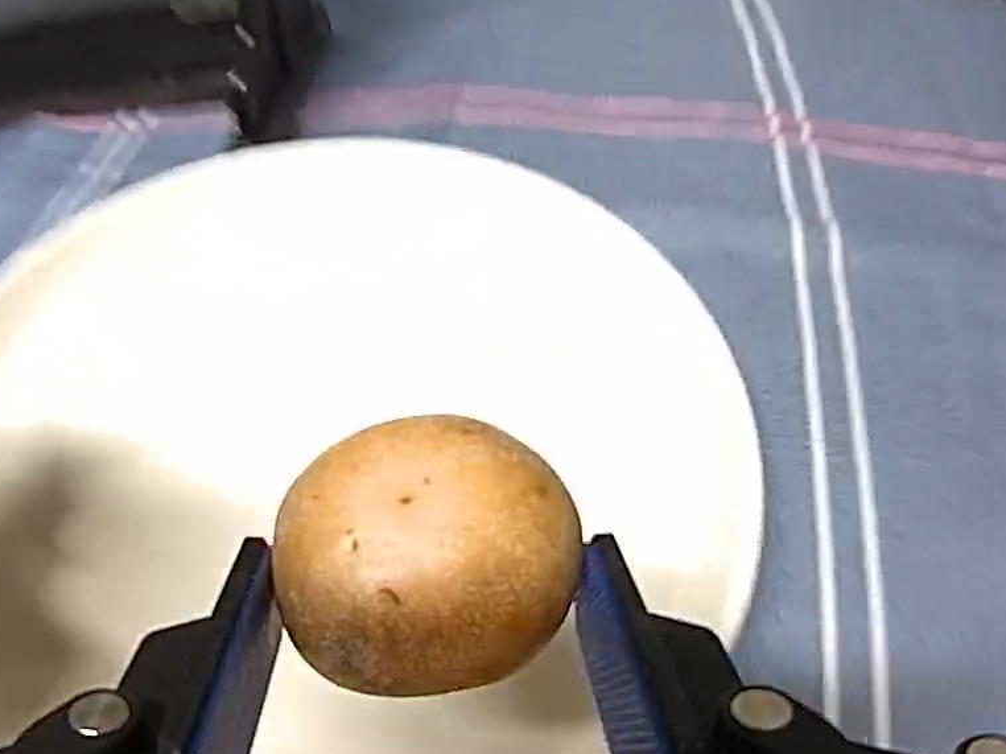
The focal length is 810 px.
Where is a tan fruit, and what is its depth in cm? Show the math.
Location: (427, 542)
Opposite edges: (273, 555), (580, 555)
Apparent span = 580 - 273 = 307 px
True span ≈ 4.2 cm
Depth = focal length * true span / apparent span = 810 * 4.2 / 307 = 11.1 cm
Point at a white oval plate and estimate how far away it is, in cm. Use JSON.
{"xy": [155, 369], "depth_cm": 25.9}
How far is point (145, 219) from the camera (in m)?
0.281
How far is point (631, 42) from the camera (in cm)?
35.2
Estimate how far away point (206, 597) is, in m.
0.207
